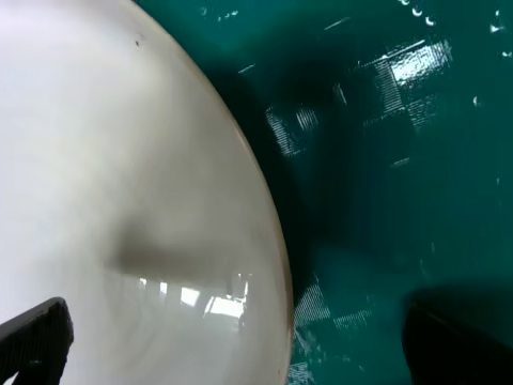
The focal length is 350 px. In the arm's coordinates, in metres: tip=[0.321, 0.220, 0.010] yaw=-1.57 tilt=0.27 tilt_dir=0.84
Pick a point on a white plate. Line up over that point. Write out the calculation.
White plate: pixel (102, 208)
Going straight down, the gripper lands at: (242, 296)
Gap right in the image ≈ -0.048 m
Gap up in the image ≈ 0.024 m
Image right, in the arm's axes = (cos(yaw), sin(yaw)) = (cos(-1.57), sin(-1.57)) = (0.001, -1.000)
Image up, in the arm's axes = (-sin(yaw), cos(yaw)) = (1.000, 0.001)
Move = gap right × image right + gap up × image up = -0.048 × (0.001, -1.000) + 0.024 × (1.000, 0.001) = (0.024, 0.048) m
Target = tip + move = (0.321, 0.220) + (0.024, 0.048) = (0.345, 0.268) m
Length of the move = √(0.024² + 0.048²) = 0.054 m
Already lined up (within 0.02 m)? 0.054 ≥ 0.02, so no
